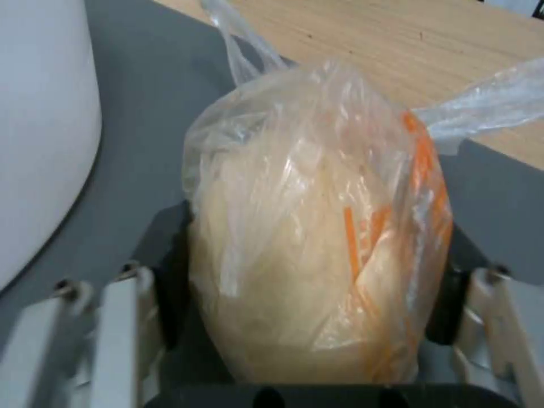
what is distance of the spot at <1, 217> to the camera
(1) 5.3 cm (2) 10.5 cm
(2) 10.5 cm
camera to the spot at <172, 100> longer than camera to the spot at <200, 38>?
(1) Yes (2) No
(2) No
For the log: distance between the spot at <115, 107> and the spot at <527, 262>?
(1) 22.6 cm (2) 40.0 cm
(1) 22.6 cm
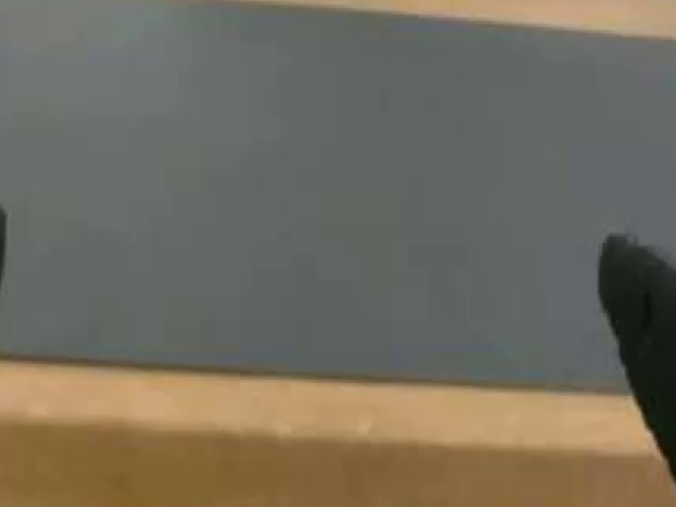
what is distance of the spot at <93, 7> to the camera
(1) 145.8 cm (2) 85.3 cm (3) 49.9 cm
(3) 49.9 cm
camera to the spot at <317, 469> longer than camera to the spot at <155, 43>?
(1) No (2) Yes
(1) No
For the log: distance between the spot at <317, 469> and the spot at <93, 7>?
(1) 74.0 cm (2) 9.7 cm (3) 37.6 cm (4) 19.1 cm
(3) 37.6 cm
